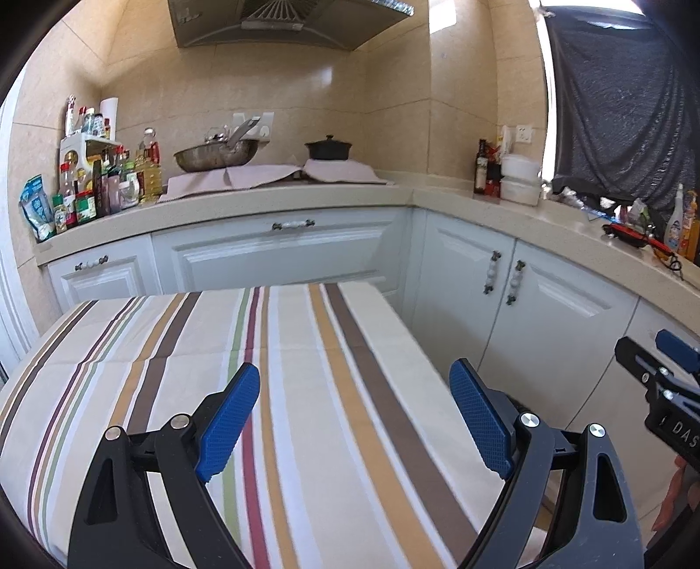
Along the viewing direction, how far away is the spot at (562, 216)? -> 31.5 in
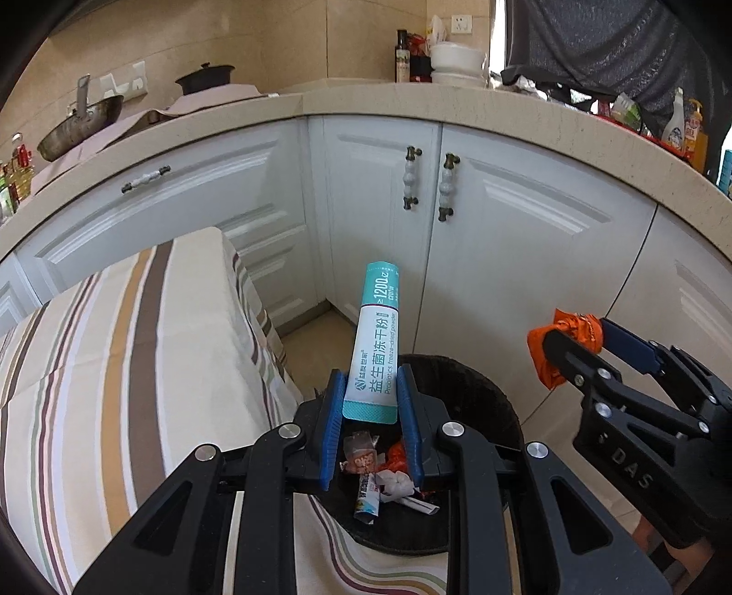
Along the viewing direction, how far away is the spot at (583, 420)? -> 3.0 in
